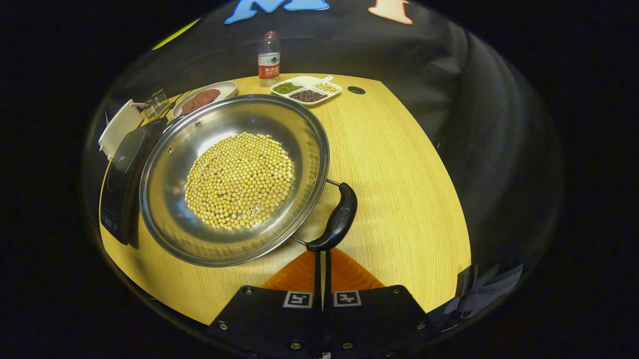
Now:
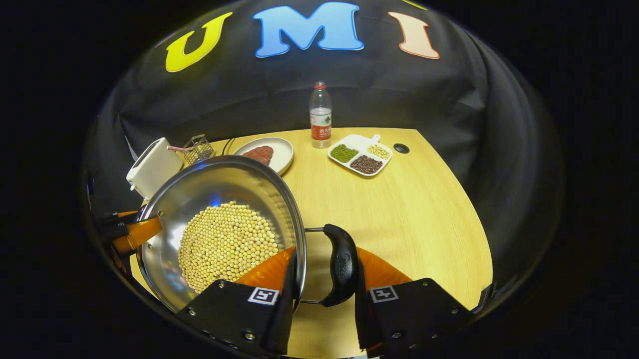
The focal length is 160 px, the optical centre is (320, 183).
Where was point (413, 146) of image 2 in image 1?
[371, 90]
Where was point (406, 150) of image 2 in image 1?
[361, 92]
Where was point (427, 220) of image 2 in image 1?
[374, 153]
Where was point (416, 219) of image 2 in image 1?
[358, 149]
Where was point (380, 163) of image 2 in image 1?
[325, 96]
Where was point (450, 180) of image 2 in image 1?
[410, 124]
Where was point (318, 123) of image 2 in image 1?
[264, 63]
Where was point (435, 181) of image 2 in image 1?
[391, 120]
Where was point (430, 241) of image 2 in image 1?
[377, 176]
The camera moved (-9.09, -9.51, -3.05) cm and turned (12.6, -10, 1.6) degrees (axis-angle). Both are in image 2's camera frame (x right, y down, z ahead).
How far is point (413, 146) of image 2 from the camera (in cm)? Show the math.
Match in image 1: (371, 90)
Lens distortion: too large to triangulate
Depth ≈ 46.6 cm
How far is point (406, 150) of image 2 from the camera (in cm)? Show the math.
Match in image 1: (361, 92)
Lens distortion: too large to triangulate
Depth ≈ 45.2 cm
